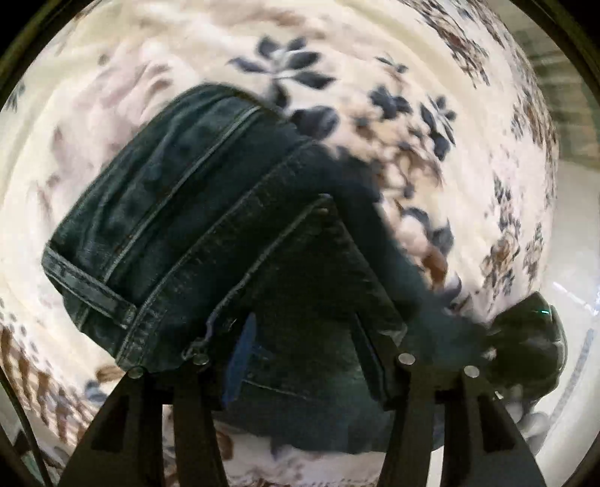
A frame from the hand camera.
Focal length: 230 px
The depth of the floral blanket located at x=413, y=94 is 15 cm.
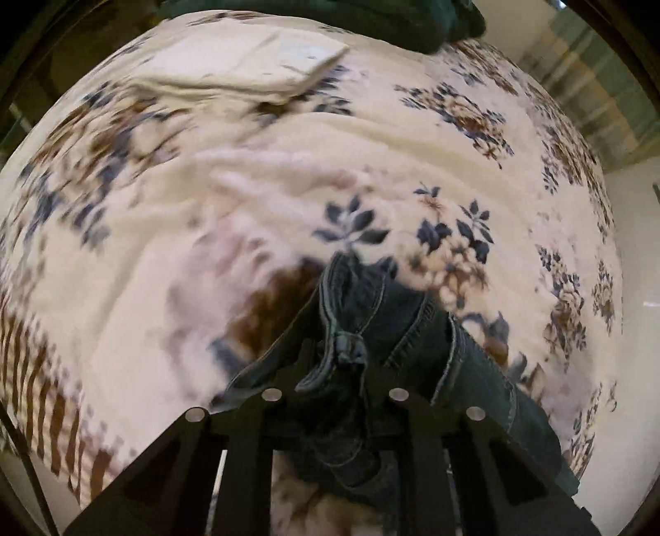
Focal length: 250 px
The depth of the folded cream cloth located at x=256, y=66 is 20 cm.
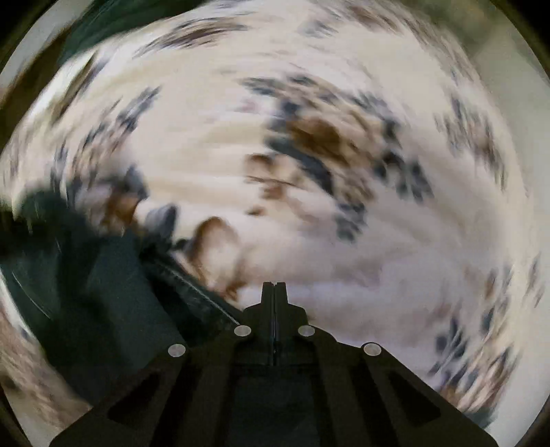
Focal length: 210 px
The depth of the blanket located at x=309, y=206 is 17 cm.
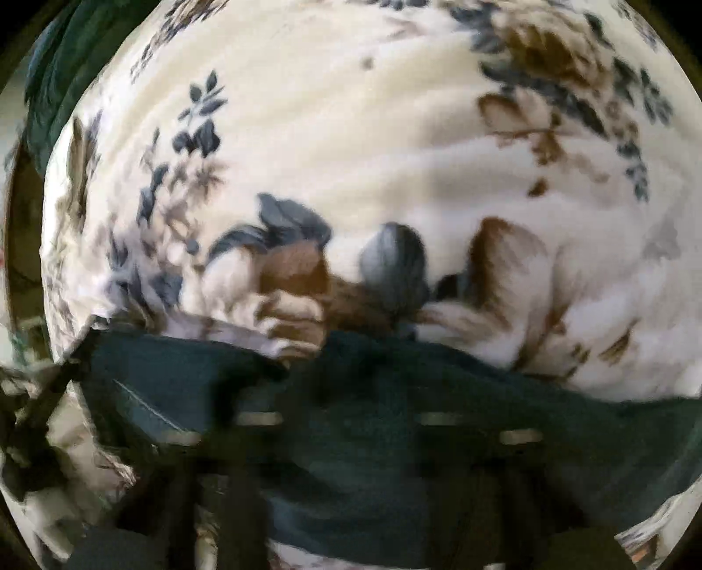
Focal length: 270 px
The depth of pixel x=466, y=84 is 8 cm.
